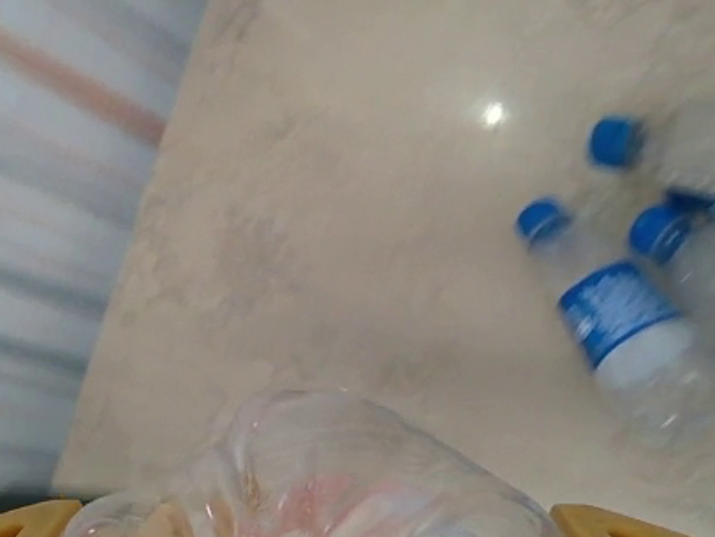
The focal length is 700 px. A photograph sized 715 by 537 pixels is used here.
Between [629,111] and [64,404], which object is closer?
[629,111]

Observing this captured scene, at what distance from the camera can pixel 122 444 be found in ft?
2.141

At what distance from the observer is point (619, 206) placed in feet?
1.414

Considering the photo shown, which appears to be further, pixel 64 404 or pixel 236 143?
pixel 64 404

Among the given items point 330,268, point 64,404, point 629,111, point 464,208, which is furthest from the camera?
point 64,404

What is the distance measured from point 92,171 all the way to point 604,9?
569 mm

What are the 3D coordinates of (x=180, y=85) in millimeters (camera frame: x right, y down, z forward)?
(-205, -211, 795)

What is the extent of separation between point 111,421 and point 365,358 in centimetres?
31.2

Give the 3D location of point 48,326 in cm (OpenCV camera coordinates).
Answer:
(-34.9, 6.6, 76.1)

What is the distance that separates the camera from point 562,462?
401mm

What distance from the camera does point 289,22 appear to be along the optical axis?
2.307ft

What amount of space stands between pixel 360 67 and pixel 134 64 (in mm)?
346

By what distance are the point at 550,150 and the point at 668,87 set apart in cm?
7.8

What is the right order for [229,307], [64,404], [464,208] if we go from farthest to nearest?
[64,404] → [229,307] → [464,208]

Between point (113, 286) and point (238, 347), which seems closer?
point (238, 347)

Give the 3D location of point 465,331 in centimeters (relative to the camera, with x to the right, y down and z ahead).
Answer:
(7.2, 4.2, 46.7)

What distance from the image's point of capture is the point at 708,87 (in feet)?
1.386

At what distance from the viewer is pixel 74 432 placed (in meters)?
0.707

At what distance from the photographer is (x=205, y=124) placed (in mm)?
737

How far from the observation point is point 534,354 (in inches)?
17.04

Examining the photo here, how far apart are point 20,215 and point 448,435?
534 millimetres

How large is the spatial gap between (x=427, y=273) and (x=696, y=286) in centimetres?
19.2

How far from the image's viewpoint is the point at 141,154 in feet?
2.745
